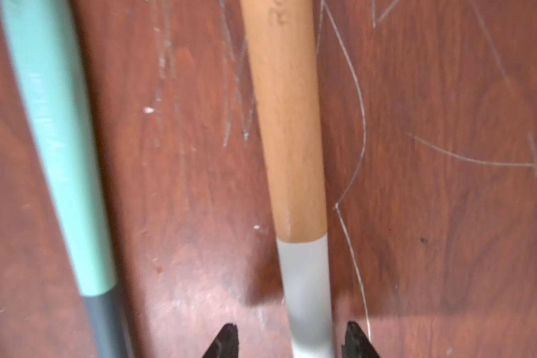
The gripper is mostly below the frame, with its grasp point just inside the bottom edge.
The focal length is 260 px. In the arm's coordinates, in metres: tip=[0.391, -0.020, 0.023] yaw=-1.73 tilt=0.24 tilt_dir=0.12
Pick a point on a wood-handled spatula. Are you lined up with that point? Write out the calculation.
Wood-handled spatula: at (283, 125)
Spot straight below the gripper: (293, 340)
Gap right in the picture ~ -0.002 m
Gap up in the picture ~ 0.072 m
Picture right, in the arm's axes = (cos(yaw), sin(yaw)) = (cos(-1.73), sin(-1.73)) = (-0.159, -0.987)
Picture up, in the arm's axes = (-sin(yaw), cos(yaw)) = (0.987, -0.159)
Move = gap right * picture right + gap up * picture up = -0.002 * (-0.159, -0.987) + 0.072 * (0.987, -0.159) = (0.071, -0.009) m
New position = tip + move = (0.391, -0.020) + (0.071, -0.009) = (0.462, -0.029) m
Length of the move = sqrt(0.071**2 + (-0.009)**2) = 0.072 m
Lined up (within 0.02 m)? 0.072 >= 0.02, so no
